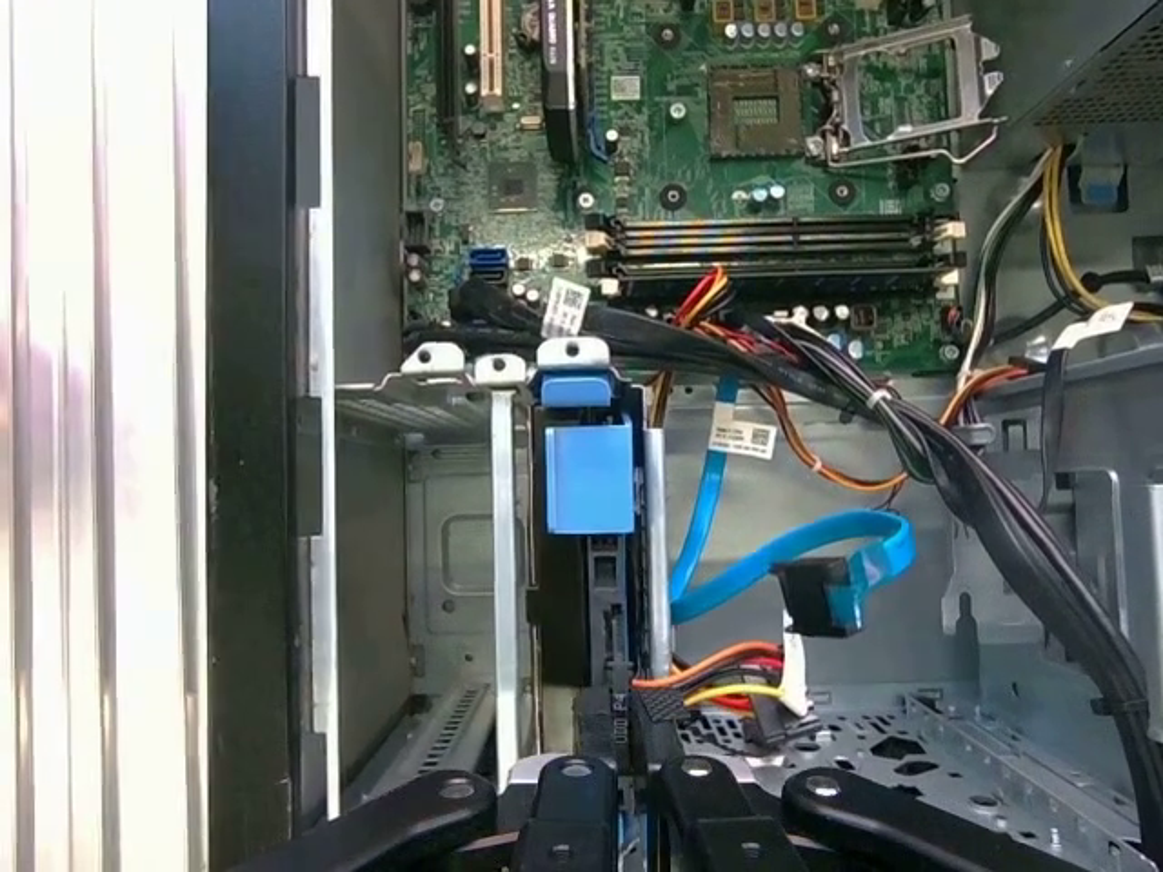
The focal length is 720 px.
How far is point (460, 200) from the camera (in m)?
0.322
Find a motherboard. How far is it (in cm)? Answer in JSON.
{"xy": [615, 146], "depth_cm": 31.7}
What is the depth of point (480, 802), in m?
0.104
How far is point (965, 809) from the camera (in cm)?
22.3
